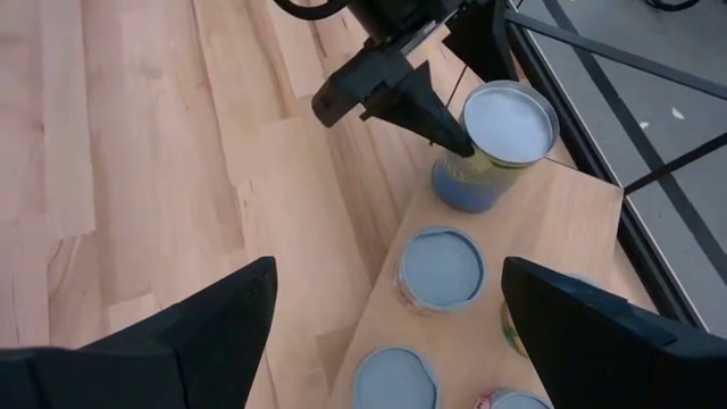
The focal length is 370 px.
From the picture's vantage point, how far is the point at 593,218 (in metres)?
0.370

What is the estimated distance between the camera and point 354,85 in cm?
20.9

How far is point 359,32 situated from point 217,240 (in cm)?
32.2

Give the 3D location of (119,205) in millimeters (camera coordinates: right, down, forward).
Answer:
(-249, -3, 381)

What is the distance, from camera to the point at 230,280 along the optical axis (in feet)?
0.285

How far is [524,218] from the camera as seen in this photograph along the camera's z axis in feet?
1.198

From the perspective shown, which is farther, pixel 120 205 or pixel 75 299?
pixel 120 205

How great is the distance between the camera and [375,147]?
1.404 ft

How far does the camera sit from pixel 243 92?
1.447 ft

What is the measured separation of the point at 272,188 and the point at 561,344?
13.78 inches

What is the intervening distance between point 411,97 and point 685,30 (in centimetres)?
226.8

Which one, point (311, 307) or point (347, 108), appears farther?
point (311, 307)

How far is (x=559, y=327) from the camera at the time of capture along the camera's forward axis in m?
0.085

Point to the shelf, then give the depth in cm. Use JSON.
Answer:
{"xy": [568, 227], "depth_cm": 36.5}

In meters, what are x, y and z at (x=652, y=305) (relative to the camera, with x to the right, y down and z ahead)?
(0.303, 0.101, 0.382)

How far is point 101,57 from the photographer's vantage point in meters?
0.446

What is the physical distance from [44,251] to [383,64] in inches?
14.72

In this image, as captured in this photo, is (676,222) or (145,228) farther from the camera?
(676,222)
